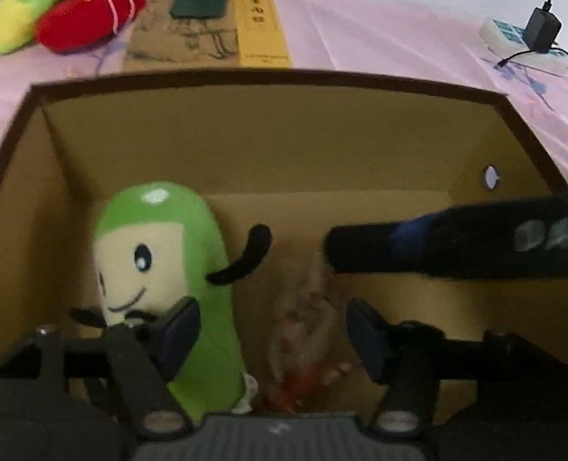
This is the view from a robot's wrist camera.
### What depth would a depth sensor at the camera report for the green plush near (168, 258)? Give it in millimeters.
183 millimetres

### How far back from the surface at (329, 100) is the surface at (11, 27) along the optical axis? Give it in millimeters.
106 millimetres

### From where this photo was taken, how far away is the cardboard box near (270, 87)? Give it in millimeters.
223 millimetres

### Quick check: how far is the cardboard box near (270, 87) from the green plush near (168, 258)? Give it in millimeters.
115 millimetres

